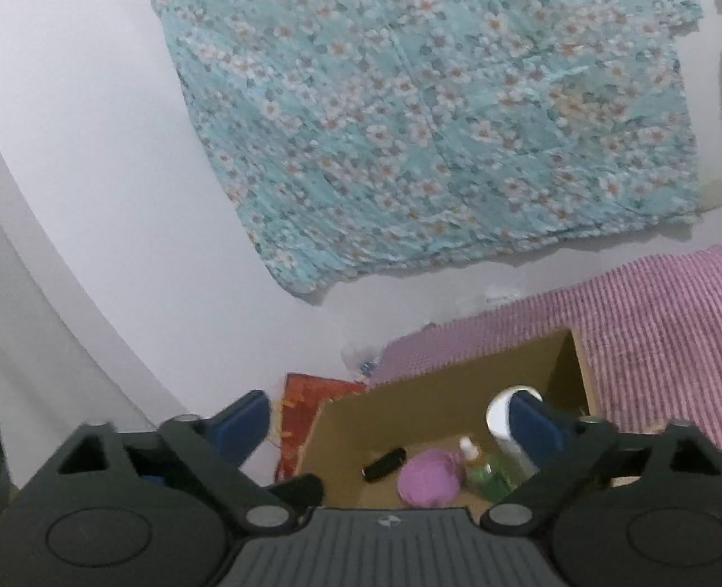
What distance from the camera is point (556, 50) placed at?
27.08 inches

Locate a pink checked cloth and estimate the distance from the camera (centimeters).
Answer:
(688,318), 36.0 centimeters

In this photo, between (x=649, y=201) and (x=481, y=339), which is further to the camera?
(x=649, y=201)

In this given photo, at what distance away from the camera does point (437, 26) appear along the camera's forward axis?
74.2 cm

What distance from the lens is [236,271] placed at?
3.673 ft

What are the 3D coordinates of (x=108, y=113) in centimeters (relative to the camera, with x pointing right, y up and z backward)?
(-65.2, 45.5, -84.6)

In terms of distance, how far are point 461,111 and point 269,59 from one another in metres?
0.490

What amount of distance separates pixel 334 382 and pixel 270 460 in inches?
10.82

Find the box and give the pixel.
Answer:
(448,384)

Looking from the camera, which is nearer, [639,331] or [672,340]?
[672,340]

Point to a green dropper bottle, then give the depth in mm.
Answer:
(479, 464), 330 mm

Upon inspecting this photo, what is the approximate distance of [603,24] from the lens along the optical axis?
0.612 m

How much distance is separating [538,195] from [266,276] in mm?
783

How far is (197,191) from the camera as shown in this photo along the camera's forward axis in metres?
1.070

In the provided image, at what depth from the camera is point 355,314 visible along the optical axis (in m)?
1.316

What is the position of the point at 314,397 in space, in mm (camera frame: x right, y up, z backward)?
(-120, -264, -1033)

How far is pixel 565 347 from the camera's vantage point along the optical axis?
0.350 meters

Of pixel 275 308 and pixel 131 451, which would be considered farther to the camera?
pixel 275 308

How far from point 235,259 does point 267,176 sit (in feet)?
0.810

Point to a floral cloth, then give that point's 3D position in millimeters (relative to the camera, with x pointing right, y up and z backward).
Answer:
(438, 94), at (165, 440, -833)

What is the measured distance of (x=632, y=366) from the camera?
0.379m
